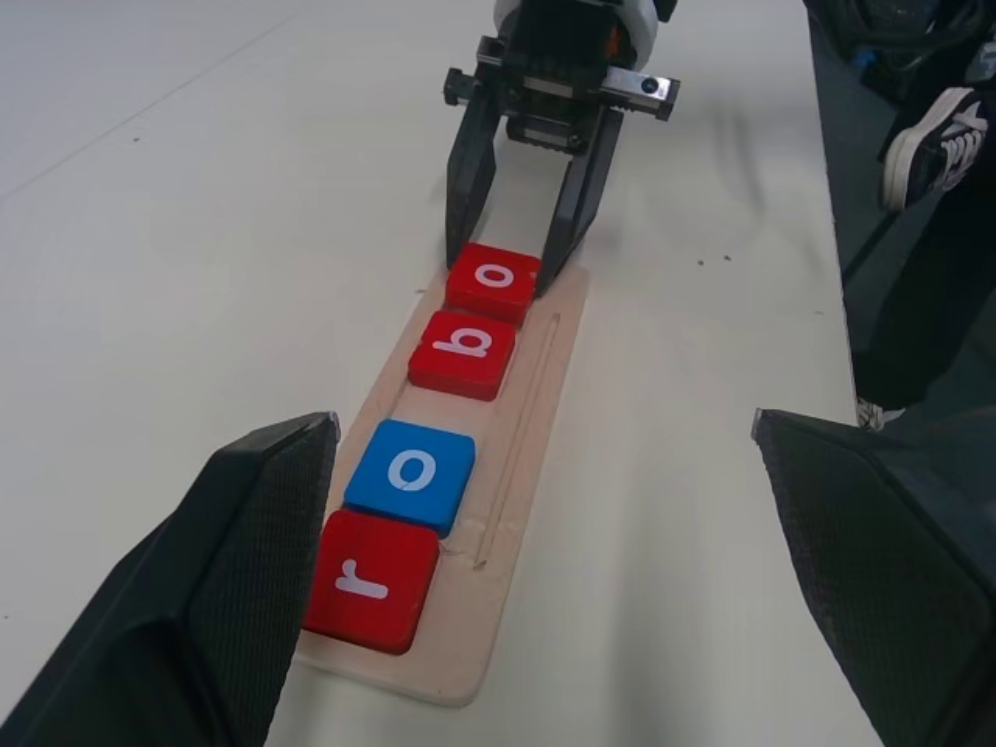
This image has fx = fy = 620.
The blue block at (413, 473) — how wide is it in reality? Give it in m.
0.032 m
